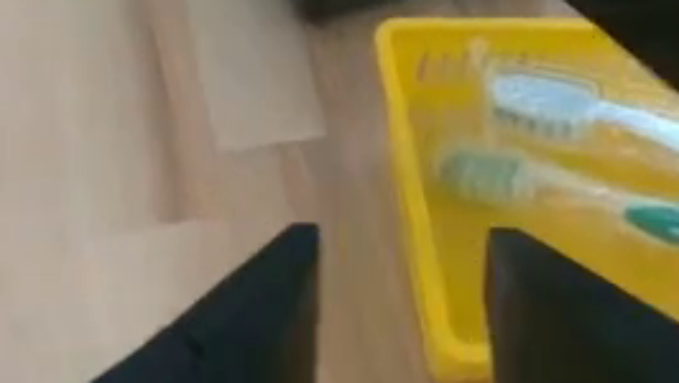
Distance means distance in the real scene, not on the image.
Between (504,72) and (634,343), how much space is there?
0.202 meters

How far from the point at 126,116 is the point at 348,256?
9.5cm

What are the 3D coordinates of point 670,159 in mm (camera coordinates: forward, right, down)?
(258, 103, -10)

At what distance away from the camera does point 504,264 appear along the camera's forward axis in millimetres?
98

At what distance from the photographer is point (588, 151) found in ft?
0.878

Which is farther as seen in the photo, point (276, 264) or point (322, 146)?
point (322, 146)

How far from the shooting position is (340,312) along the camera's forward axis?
272 mm

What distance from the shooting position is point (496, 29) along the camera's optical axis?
268 mm

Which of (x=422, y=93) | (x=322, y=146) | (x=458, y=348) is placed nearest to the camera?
(x=458, y=348)

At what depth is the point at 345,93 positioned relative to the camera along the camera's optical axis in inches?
12.50

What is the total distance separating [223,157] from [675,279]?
15.6cm

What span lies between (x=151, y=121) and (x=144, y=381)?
0.242 meters

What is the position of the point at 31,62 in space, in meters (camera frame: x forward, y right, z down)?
(0.303, -0.114, -0.048)

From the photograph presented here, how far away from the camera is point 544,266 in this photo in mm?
91

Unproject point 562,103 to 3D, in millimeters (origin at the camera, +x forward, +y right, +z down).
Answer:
(263, 71, -28)

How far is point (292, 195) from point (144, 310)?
0.064m

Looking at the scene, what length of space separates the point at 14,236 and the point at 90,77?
0.068 meters

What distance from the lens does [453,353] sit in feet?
0.690

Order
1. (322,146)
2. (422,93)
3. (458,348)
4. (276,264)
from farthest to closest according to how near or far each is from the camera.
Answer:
1. (322,146)
2. (422,93)
3. (458,348)
4. (276,264)

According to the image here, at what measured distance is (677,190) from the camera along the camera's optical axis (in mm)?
260

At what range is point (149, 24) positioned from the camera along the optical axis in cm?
32.1

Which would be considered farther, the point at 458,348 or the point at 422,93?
the point at 422,93
